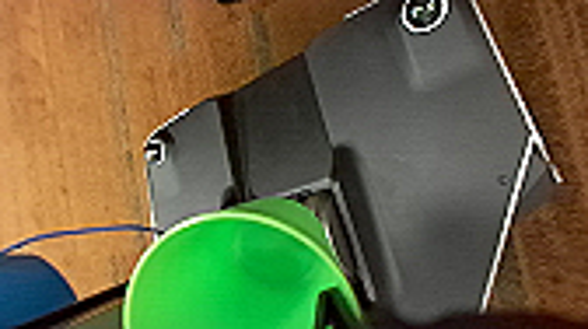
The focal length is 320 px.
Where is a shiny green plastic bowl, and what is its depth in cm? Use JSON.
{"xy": [236, 271], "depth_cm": 18.5}
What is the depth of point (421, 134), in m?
0.41
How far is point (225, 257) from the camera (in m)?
0.18
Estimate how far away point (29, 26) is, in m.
1.40
